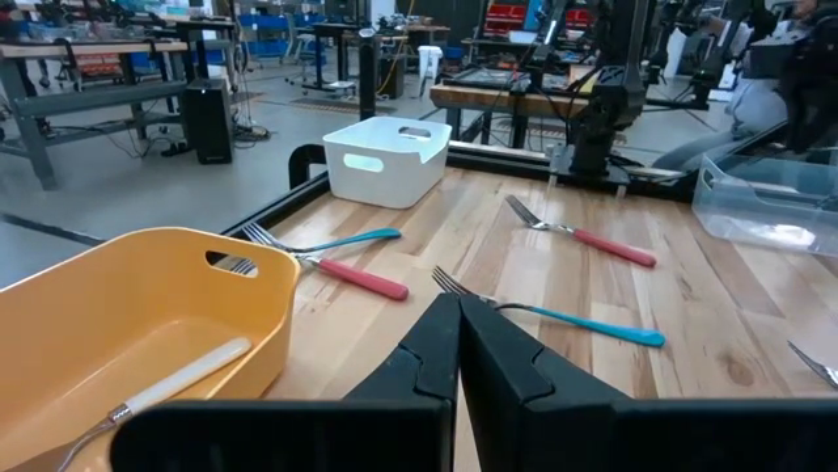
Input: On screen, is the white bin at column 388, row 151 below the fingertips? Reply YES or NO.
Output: NO.
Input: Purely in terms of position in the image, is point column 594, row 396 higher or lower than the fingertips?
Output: Point column 594, row 396 is lower in the image.
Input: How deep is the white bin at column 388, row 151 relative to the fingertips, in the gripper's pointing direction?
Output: Roughly 439 millimeters.
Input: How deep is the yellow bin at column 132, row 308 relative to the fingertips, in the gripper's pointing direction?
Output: Roughly 174 millimeters.
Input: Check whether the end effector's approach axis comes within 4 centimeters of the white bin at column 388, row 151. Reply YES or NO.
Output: NO
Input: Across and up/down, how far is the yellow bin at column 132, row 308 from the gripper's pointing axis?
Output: The gripper should go 222 millimeters to the left and 96 millimeters down.
